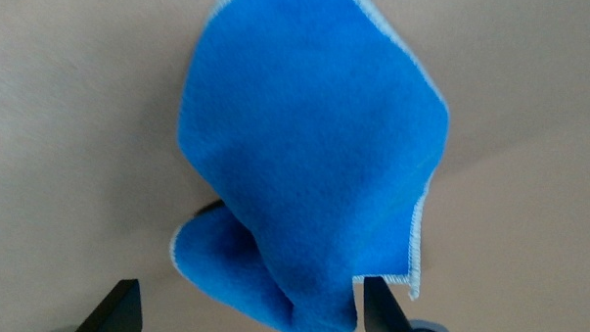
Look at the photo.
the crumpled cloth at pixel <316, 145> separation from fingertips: 7 cm
